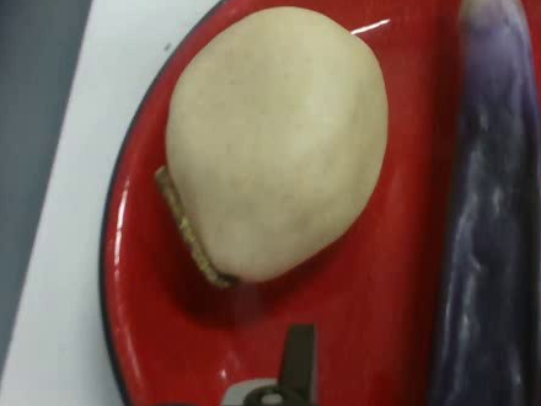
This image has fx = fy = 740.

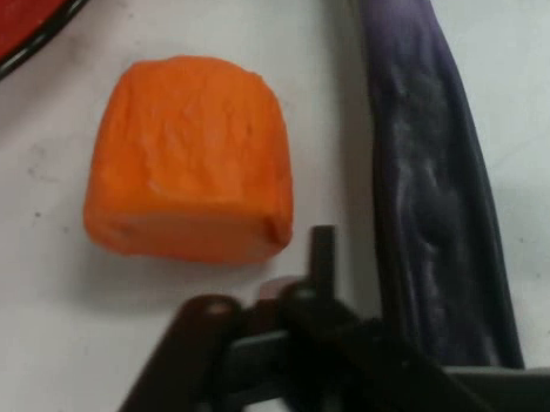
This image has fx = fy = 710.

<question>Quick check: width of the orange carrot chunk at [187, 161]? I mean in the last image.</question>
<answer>5.5 centimetres</answer>
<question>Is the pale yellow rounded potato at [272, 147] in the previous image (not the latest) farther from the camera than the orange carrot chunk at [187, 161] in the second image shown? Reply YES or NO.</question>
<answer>YES</answer>
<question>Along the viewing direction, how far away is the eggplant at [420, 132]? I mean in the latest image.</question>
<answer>21.1 centimetres</answer>
